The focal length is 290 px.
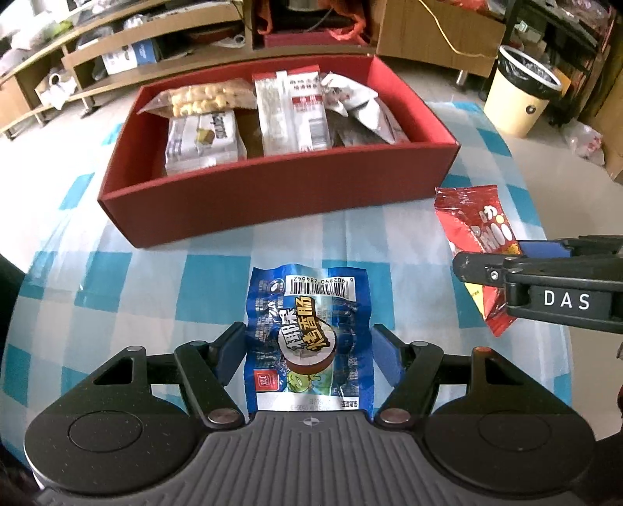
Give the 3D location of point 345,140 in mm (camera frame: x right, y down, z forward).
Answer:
(30, -107, 238)

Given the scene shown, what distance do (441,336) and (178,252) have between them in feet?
0.736

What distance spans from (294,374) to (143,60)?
3.798 ft

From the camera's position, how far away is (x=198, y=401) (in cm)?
6.5

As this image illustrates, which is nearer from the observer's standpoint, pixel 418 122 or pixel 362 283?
pixel 362 283

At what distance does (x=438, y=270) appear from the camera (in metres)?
0.232

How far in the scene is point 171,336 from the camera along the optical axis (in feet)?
0.647

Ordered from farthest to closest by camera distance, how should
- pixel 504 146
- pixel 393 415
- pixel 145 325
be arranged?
pixel 504 146, pixel 145 325, pixel 393 415

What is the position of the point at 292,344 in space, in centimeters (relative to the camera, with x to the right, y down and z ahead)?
(-0.9, 4.0, 14.0)

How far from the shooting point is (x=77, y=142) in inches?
29.39

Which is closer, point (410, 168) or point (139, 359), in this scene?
point (139, 359)

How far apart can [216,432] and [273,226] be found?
200mm

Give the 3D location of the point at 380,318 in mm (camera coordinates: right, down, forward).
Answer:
(52, 42, 211)

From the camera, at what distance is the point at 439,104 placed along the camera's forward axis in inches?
14.54

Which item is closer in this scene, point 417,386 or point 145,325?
point 417,386

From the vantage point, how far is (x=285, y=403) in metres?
0.133

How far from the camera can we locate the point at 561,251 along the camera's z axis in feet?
0.457

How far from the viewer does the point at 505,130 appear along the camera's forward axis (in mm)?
810

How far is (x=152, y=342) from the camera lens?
19.4 centimetres

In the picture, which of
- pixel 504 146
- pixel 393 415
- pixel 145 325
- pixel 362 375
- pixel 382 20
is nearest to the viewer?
pixel 393 415

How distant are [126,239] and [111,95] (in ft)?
3.791

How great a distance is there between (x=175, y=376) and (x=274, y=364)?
60 mm

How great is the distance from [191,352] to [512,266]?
0.140 m
